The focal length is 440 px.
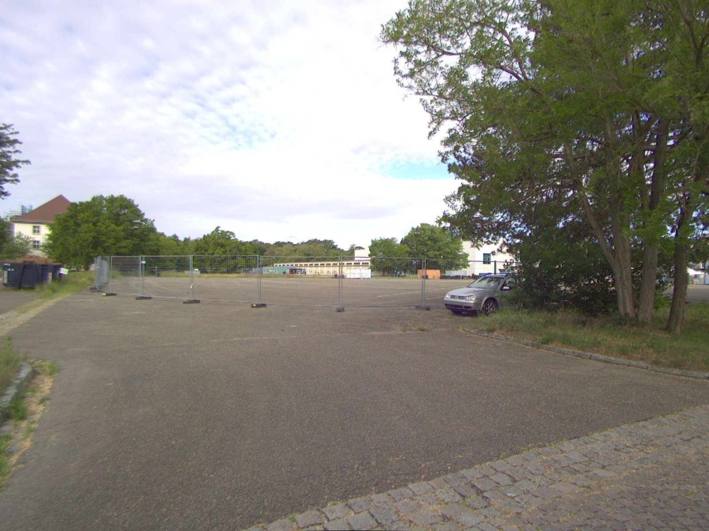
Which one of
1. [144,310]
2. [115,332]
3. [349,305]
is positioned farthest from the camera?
[349,305]

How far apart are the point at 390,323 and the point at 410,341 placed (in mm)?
3332

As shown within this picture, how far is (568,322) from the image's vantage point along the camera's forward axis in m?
10.9

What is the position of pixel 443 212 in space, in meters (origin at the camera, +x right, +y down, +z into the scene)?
(2.56, -1.46, 12.50)

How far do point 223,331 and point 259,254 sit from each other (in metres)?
7.60

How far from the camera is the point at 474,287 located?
14937 millimetres

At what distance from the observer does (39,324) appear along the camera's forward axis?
1088 centimetres

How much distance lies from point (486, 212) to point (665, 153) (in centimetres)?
734

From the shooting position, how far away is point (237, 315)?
1358 centimetres

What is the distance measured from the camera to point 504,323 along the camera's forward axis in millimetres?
10880

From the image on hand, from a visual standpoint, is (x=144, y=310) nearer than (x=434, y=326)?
No

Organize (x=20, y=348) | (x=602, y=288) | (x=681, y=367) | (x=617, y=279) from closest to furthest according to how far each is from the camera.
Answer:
1. (x=681, y=367)
2. (x=20, y=348)
3. (x=617, y=279)
4. (x=602, y=288)

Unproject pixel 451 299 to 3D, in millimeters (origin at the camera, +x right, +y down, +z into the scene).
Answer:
(3370, 1139, 15085)

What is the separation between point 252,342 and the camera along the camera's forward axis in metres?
8.83

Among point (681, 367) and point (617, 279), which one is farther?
point (617, 279)

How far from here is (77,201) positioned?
68.0 metres

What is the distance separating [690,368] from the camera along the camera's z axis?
7.03 metres

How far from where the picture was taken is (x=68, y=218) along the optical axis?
219ft

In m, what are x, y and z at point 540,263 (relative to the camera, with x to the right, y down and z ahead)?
(4.97, -0.05, 11.58)

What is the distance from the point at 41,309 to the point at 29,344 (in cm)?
757

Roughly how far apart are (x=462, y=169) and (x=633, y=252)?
208 inches

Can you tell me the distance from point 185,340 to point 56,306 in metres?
9.68
